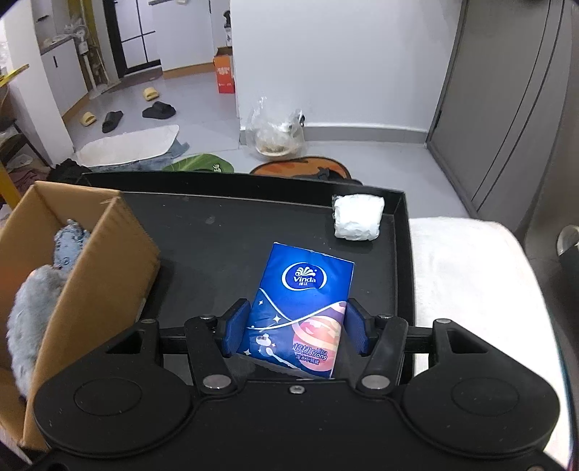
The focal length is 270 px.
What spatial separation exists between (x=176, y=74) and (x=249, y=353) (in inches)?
92.39

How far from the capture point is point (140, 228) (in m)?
0.18

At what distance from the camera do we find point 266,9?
67.2 centimetres

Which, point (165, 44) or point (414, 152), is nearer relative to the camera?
point (414, 152)

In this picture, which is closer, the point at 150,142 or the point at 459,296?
the point at 459,296

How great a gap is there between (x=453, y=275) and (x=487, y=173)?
0.82 meters

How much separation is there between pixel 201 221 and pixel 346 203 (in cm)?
14.1

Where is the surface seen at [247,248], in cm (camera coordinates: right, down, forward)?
(-4.5, 0.9, 23.7)

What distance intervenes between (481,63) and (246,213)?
3.353ft

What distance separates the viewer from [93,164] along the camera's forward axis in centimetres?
105.4

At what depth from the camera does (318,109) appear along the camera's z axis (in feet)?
3.36

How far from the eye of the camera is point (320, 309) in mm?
122

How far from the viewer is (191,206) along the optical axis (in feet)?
0.88

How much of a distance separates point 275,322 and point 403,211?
161 millimetres

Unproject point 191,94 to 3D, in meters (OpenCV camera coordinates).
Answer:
(-0.696, -0.938, 1.484)

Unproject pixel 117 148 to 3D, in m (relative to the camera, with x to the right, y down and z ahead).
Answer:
(-0.937, -0.466, 1.120)

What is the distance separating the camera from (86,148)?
1.16 metres

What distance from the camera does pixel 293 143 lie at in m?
0.98

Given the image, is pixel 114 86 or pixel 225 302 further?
pixel 114 86

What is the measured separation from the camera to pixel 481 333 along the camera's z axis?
177 mm

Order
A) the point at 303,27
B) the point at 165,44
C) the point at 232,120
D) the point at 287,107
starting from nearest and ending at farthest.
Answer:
the point at 303,27, the point at 287,107, the point at 232,120, the point at 165,44

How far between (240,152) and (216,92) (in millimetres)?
735

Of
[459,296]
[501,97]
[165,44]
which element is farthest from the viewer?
[165,44]
